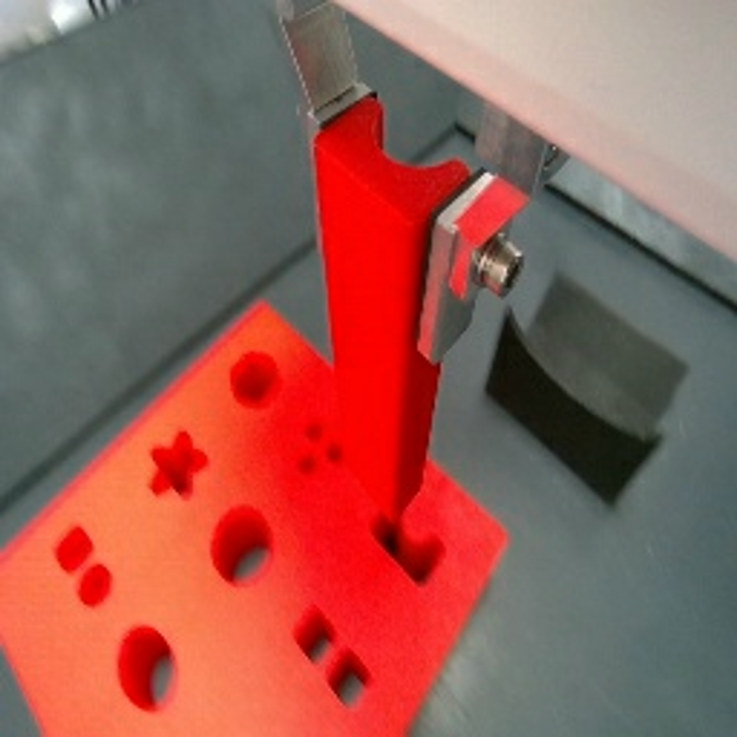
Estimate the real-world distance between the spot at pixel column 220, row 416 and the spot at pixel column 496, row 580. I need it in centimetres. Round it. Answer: Straight line: 21 centimetres.
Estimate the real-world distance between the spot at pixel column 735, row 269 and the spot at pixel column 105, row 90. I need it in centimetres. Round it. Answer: Straight line: 58 centimetres.
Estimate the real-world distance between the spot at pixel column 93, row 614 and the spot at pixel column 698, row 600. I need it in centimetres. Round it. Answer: Straight line: 39 centimetres.
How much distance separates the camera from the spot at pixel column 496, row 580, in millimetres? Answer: 316 millimetres from the camera.
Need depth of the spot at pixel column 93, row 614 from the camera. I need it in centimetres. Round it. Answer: The camera is 26 centimetres from the spot at pixel column 93, row 614.
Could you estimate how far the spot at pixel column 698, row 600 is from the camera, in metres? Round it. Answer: The spot at pixel column 698, row 600 sits about 0.31 metres away.
